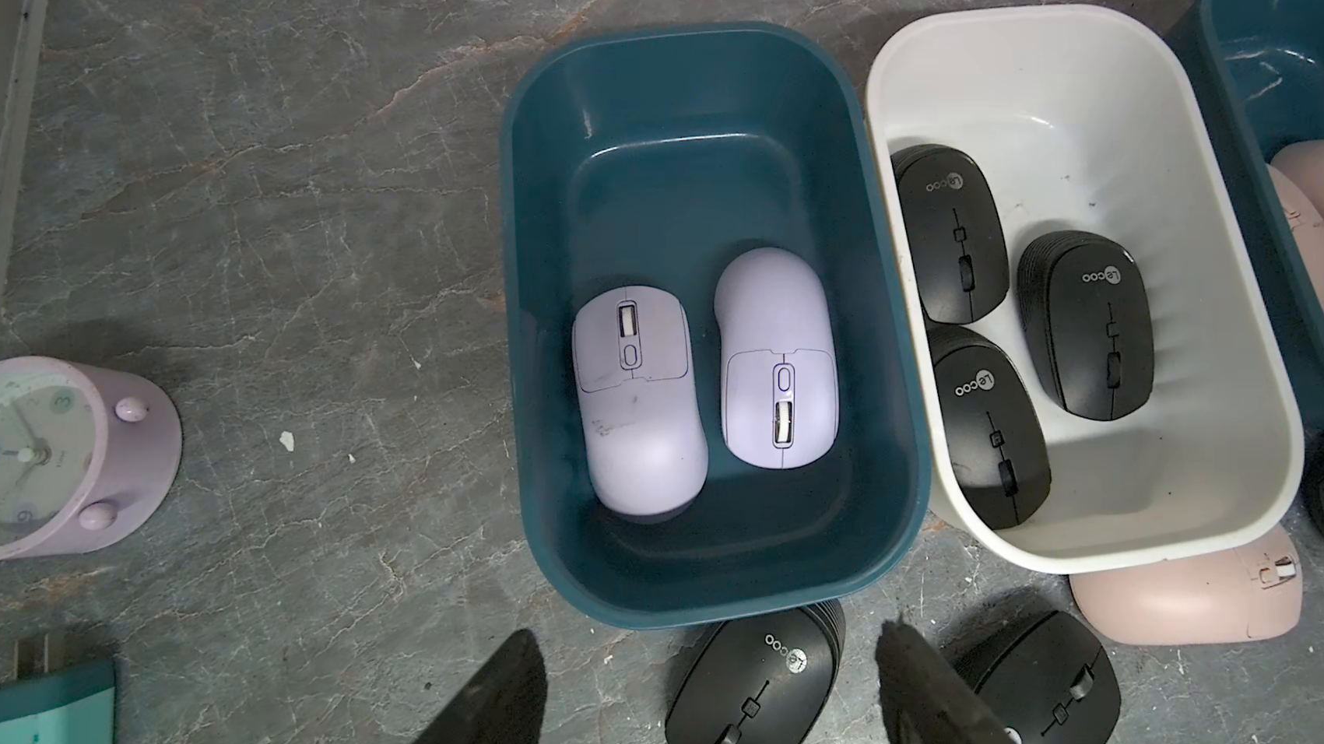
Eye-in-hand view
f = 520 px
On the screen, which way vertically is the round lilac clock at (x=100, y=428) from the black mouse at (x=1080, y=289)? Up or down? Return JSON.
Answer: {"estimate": "down"}
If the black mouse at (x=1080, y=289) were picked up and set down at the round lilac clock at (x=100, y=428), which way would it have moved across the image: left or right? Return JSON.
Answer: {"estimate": "left"}
